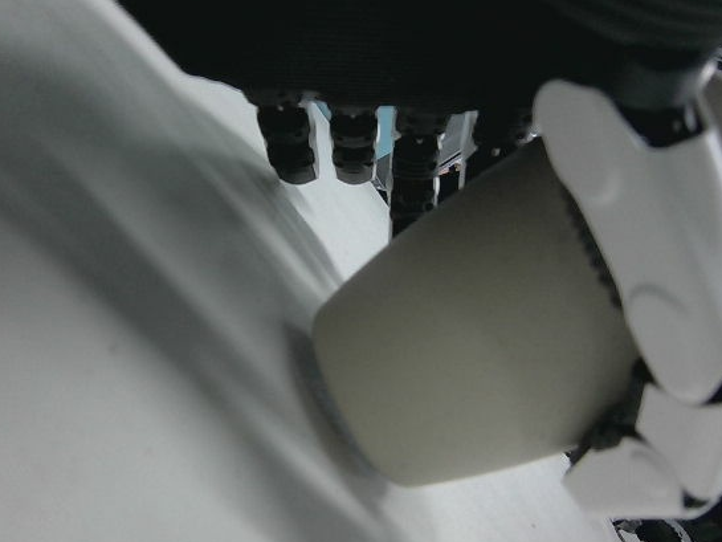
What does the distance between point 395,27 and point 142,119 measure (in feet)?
0.317

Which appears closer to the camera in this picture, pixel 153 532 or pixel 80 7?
pixel 153 532

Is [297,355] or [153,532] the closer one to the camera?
[153,532]

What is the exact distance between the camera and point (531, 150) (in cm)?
10.6

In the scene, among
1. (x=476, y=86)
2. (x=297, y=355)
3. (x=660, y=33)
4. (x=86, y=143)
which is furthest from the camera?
(x=297, y=355)

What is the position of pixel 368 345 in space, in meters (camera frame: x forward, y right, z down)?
(0.124, 0.002, 0.015)

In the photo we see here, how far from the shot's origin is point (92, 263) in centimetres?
10.1

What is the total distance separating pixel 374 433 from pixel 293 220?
13.1 centimetres

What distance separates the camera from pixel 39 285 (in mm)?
86

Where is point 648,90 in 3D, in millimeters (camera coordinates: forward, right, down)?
(69, 32, -20)

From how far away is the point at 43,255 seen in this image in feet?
0.296

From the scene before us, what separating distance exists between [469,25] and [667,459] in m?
0.070

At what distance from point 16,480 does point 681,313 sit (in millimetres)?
80

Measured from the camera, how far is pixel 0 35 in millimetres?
115

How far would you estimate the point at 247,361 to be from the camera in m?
0.133

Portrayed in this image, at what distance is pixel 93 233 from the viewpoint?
0.106 metres

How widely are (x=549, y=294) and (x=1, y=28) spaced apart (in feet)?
0.376

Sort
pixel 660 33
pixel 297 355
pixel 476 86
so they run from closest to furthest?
pixel 660 33 → pixel 476 86 → pixel 297 355

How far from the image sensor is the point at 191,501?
0.090 metres

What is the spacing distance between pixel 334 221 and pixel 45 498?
26.2 cm

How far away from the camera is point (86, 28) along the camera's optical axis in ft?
0.514

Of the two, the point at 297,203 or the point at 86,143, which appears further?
the point at 297,203

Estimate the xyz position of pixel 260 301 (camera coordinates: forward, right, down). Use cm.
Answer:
(15.9, -2.6, 0.8)
